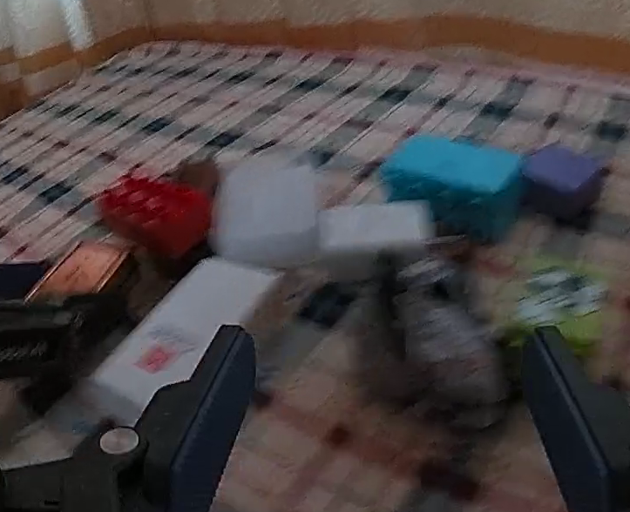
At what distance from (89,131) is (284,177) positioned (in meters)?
0.267

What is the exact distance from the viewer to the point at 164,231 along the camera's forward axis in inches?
9.64

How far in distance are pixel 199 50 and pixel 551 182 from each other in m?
0.474

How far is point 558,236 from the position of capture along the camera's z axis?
24.2cm

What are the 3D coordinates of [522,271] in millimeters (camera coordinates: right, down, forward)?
(93, 8, 229)

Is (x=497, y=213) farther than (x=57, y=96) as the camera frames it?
No

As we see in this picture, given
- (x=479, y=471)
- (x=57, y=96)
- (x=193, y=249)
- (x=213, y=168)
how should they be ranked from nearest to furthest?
(x=479, y=471) → (x=193, y=249) → (x=213, y=168) → (x=57, y=96)

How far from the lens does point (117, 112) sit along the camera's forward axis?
47.2 centimetres

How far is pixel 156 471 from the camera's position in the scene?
0.069m

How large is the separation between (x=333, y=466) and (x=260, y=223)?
12.2 cm

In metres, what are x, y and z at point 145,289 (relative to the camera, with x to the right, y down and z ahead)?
(-0.086, 0.018, 0.263)

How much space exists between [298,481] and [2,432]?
5.35 inches

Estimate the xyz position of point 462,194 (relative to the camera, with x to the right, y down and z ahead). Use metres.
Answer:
(0.068, -0.028, 0.240)

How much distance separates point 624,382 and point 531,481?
0.056 m

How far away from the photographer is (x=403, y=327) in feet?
0.565

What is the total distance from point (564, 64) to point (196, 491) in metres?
0.427

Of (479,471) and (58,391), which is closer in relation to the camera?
(479,471)

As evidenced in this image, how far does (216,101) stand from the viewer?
0.448m

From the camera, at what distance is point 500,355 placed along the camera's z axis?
16.6 cm

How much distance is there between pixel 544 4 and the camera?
36.6cm

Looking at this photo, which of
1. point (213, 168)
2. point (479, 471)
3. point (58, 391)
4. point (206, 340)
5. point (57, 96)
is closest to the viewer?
point (479, 471)

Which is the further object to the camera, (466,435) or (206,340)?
(206,340)

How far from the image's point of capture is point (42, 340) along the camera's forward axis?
171 millimetres
